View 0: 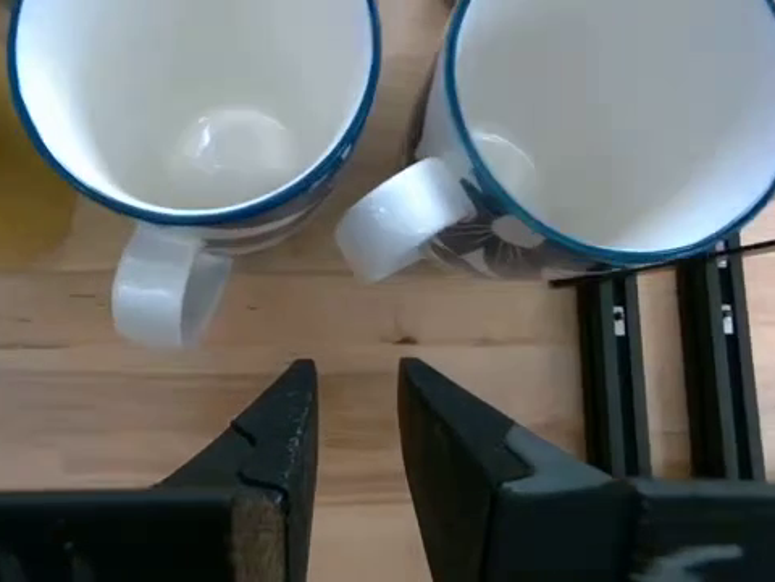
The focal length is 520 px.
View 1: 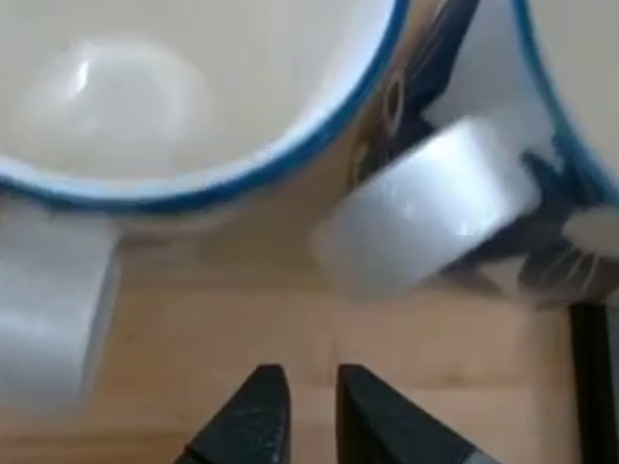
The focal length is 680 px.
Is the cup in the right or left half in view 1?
right
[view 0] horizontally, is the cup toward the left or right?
left
